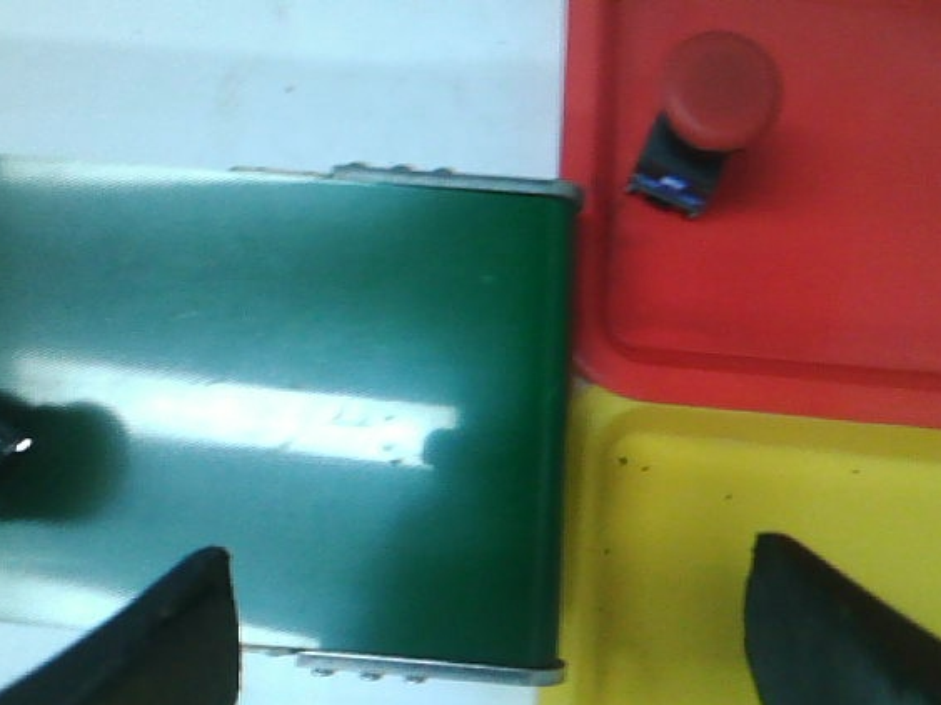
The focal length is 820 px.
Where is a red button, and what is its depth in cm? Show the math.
Position in the image: (723, 82)
Edge pixels: (664, 91), (779, 91)
Apparent size = 779 - 664 = 115 px
True size: about 3.6 cm
Depth = focal length * true size / apparent size = 820 * 3.6 / 115 = 25.7 cm
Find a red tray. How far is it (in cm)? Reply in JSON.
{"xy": [846, 284], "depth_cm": 33.0}
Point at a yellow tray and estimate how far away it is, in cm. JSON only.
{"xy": [913, 509], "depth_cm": 32.2}
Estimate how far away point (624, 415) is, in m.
0.300
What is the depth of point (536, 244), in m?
0.264
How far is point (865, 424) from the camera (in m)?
0.295
